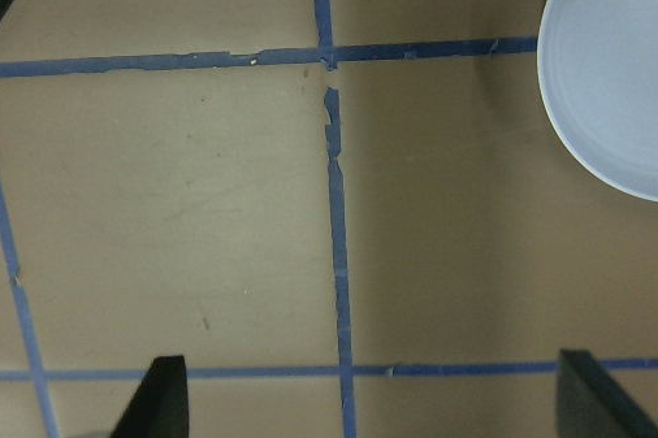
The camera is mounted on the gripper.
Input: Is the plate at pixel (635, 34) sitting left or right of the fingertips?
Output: Right, as far as I can tell.
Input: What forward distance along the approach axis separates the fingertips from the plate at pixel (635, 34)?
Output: 8.9 in ahead.
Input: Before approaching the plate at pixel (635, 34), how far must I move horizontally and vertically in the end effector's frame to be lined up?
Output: You'd move 7.1 in to the right and 4.1 in up.
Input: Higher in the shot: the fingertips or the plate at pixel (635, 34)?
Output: In the shot, the plate at pixel (635, 34) appears higher than the fingertips.
